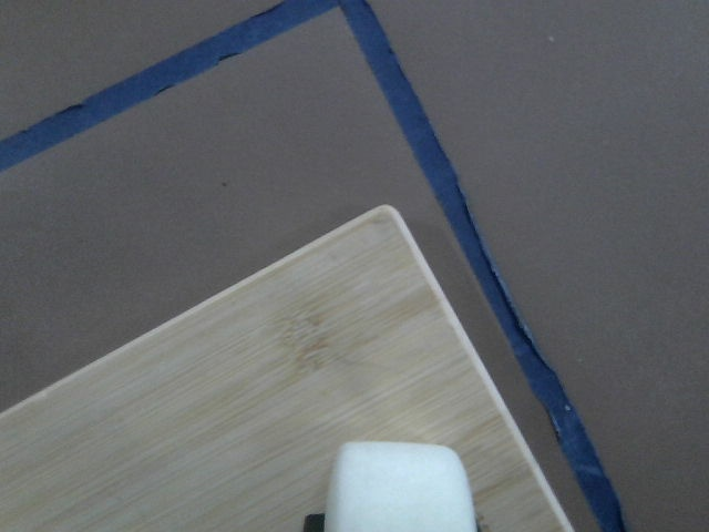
Report the depth value at the spot at pixel [372, 197]. Answer: 17.3 centimeters.
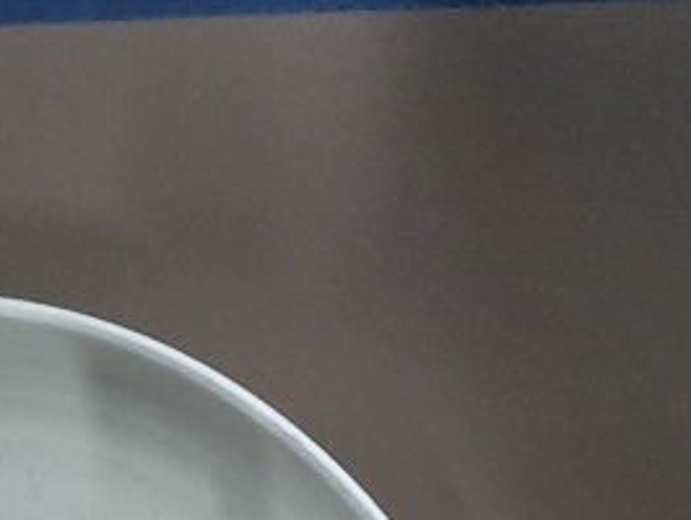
Report the depth value at the spot at pixel [222, 466]. Answer: 21.6 centimeters.
